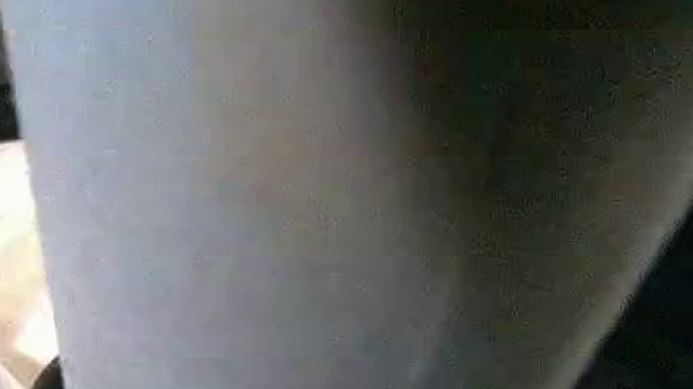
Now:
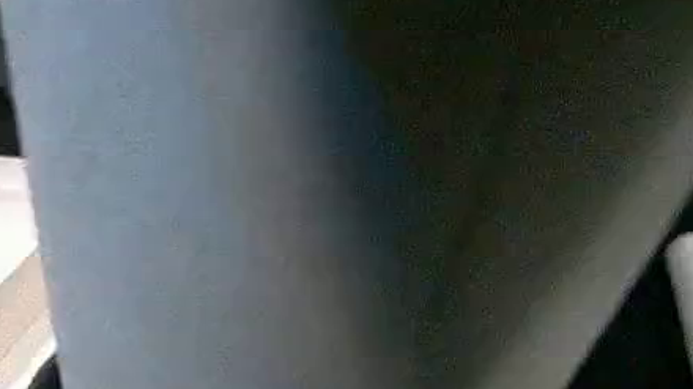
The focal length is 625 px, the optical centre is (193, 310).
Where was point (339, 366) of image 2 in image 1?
out of view
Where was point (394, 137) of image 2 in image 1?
out of view
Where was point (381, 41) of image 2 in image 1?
out of view
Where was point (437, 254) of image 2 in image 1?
out of view
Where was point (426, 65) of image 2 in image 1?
out of view
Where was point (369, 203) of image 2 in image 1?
out of view
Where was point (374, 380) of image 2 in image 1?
out of view
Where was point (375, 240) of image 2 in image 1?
out of view
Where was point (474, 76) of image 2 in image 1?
out of view
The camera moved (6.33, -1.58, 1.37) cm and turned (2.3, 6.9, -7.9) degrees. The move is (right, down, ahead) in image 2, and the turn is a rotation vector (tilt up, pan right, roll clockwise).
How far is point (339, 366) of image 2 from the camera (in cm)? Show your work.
Match in image 1: out of view, so can't triangulate
Depth by eye ≈ 4.9 cm
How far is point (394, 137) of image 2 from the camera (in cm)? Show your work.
Match in image 1: out of view, so can't triangulate
Depth by eye ≈ 4.0 cm
